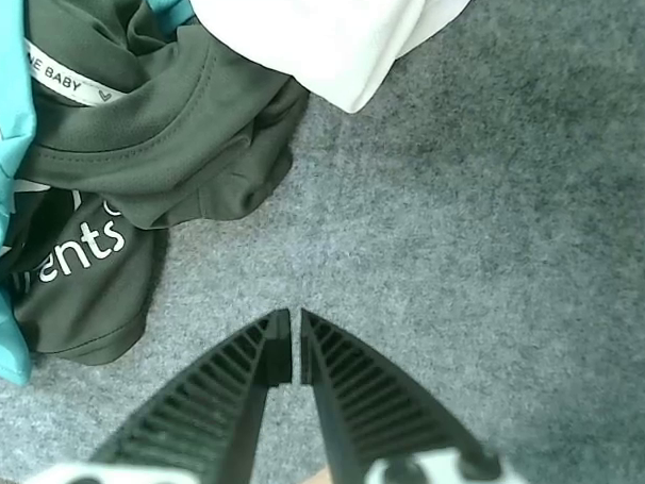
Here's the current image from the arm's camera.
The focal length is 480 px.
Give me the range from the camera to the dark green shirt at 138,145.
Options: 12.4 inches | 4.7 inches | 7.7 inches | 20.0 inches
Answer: 7.7 inches
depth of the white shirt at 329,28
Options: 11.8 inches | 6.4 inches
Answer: 6.4 inches
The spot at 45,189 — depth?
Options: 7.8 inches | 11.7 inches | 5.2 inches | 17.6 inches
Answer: 7.8 inches
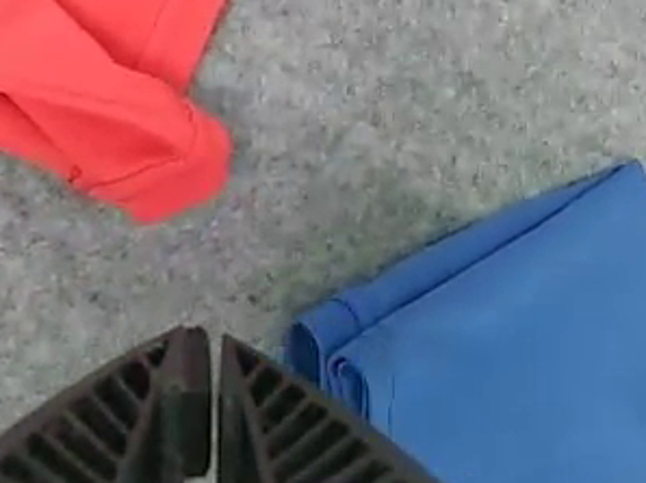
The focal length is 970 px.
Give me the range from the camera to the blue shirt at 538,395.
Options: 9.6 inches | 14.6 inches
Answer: 14.6 inches
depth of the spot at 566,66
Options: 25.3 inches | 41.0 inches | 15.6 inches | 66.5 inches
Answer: 15.6 inches
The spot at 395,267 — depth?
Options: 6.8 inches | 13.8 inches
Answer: 13.8 inches
